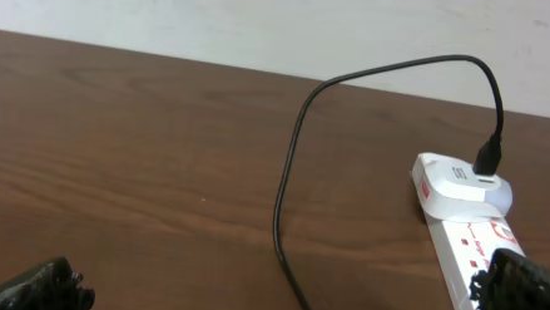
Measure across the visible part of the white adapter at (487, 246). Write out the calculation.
True size ~ 5.8 cm
Endpoints: (440, 262), (514, 238)
Size in pixels = sqrt((514 - 440)**2 + (262 - 238)**2) = 78 px
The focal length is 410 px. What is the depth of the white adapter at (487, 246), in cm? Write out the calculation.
Distance from the camera = focal length * true size / size in pixels = 410 * 5.8 / 78 = 30.5 cm
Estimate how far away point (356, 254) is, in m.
0.322
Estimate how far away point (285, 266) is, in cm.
30.2
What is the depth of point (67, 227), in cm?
31.1
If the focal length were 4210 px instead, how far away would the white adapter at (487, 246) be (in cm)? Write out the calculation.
Distance from the camera = focal length * true size / size in pixels = 4210 * 5.8 / 78 = 313.1 cm
